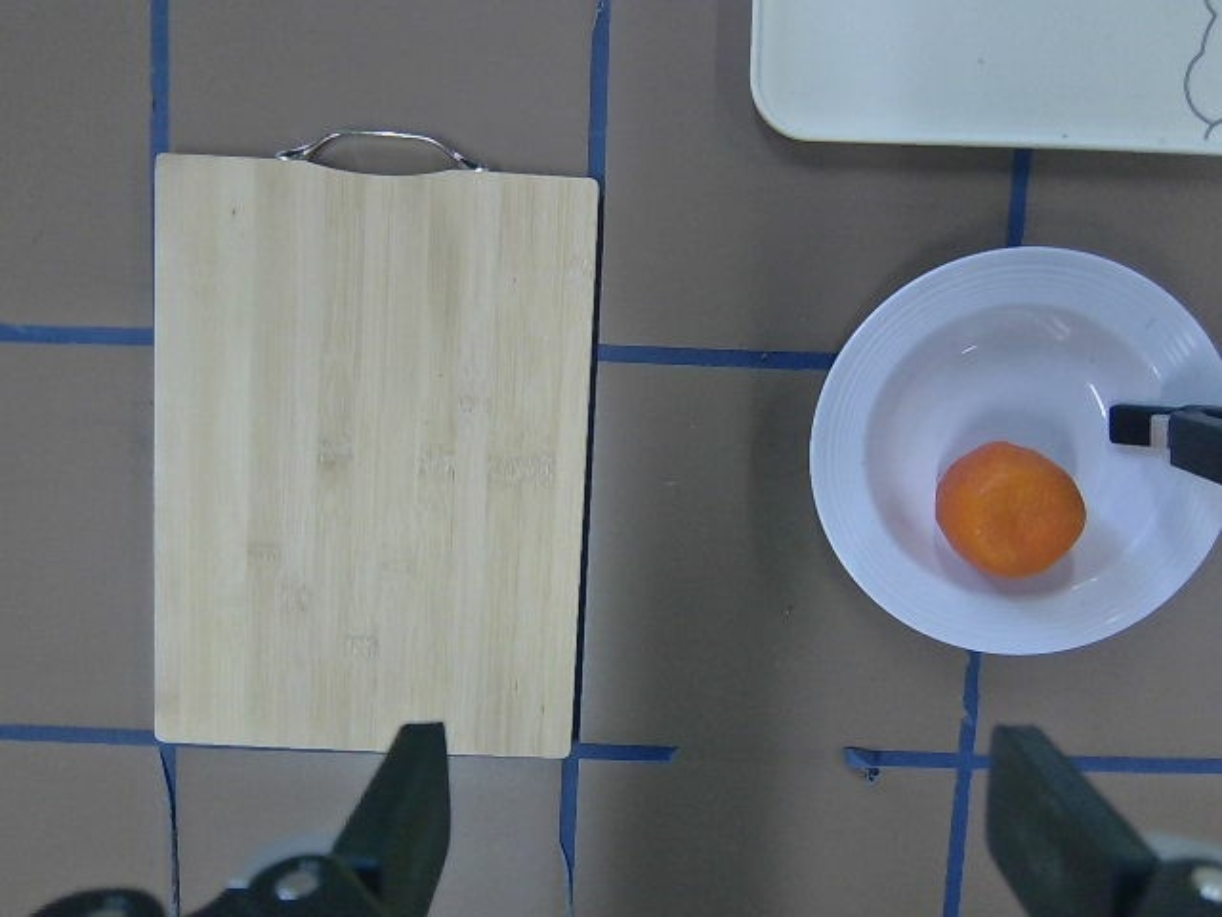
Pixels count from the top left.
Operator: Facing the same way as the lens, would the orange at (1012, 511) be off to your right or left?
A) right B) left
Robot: A) right
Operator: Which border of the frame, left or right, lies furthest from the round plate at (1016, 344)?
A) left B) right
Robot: A) left
